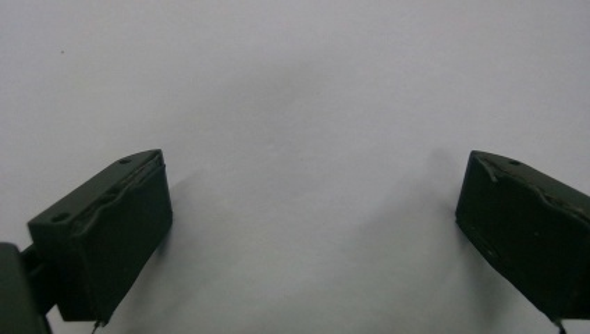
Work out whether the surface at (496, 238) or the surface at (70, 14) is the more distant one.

The surface at (70, 14).

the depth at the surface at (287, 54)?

123 mm.

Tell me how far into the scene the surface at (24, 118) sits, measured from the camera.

111 mm.

